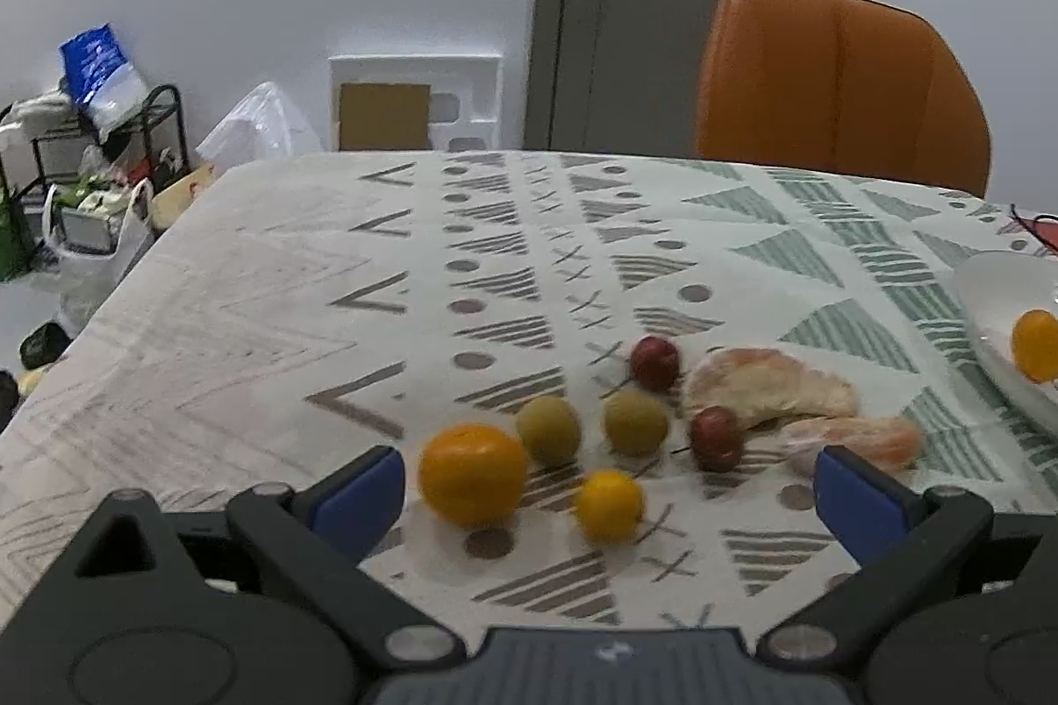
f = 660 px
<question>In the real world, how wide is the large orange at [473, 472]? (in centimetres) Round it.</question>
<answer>About 4 centimetres, judging by the image.</answer>
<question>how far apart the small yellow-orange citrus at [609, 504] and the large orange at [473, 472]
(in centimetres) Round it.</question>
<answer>Looks like 5 centimetres.</answer>
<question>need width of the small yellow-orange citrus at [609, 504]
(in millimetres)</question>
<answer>Around 26 millimetres, I'd say.</answer>
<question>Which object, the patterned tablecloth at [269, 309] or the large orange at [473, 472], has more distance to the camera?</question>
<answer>I'd go with the patterned tablecloth.</answer>
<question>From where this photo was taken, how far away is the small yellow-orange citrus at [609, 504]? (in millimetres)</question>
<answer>217 millimetres, roughly.</answer>
